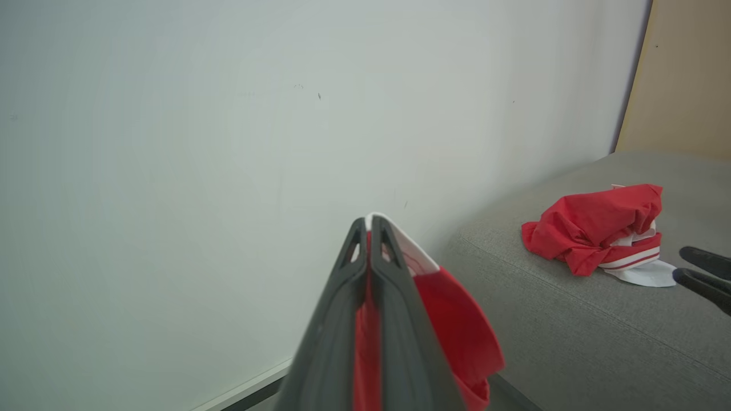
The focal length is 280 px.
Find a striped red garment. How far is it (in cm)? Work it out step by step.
Position in the image: (594, 228)
Endpoints: (588, 192), (601, 264)
Apparent span = sqrt((601 - 588)^2 + (264 - 192)^2) = 73 px
True span ≈ 10.9 cm
Distance = focal length * true span / apparent span = 280 * 10.9 / 73 = 41.8 cm
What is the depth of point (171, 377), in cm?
46.4
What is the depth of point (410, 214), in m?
0.663
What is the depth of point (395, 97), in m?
0.529
